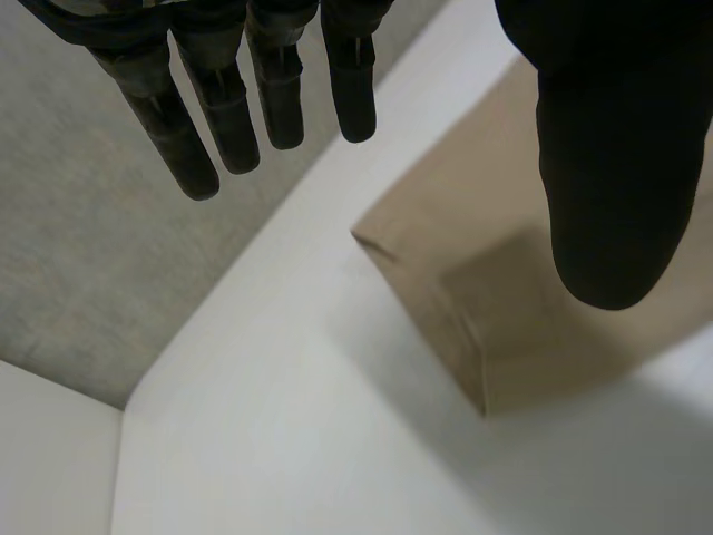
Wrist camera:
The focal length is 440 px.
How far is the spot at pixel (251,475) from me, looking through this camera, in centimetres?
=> 31.1 centimetres
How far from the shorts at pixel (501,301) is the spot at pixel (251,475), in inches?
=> 8.4 inches
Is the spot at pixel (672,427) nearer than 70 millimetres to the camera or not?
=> no
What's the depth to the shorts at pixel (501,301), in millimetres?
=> 250 millimetres
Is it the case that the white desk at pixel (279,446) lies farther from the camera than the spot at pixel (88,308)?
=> no
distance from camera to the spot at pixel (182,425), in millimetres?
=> 439 millimetres
